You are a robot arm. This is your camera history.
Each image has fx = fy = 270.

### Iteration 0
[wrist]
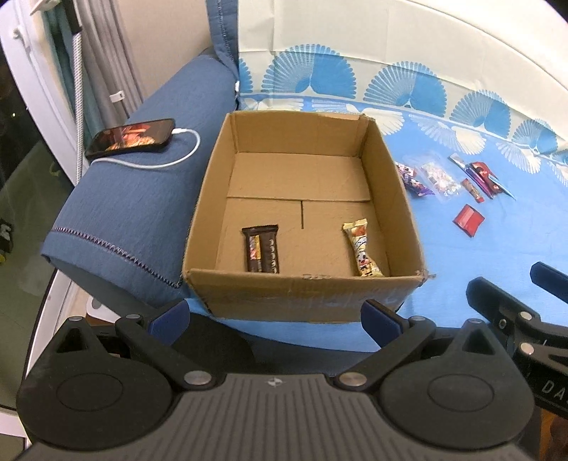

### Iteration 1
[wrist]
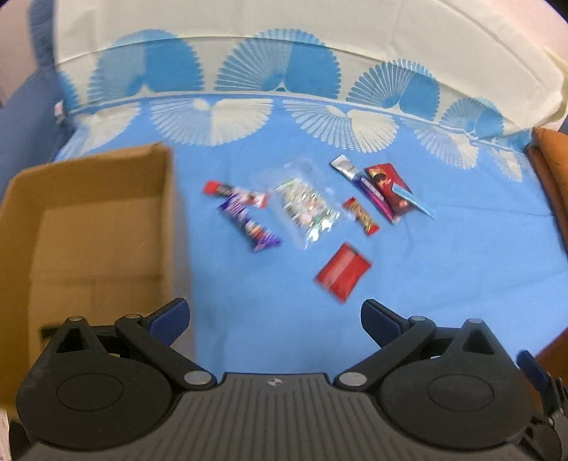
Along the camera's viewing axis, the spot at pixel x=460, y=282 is 381 millimetres out.
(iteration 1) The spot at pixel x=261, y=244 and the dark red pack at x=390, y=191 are 259 millimetres apart.
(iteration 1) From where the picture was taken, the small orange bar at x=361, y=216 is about 414 millimetres away.
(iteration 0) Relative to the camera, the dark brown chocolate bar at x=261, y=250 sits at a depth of 373 millimetres.
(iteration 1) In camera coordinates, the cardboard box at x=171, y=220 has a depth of 246 millimetres.
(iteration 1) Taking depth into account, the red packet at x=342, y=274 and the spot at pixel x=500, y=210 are 482 millimetres apart.
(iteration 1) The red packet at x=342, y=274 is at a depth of 364 millimetres.
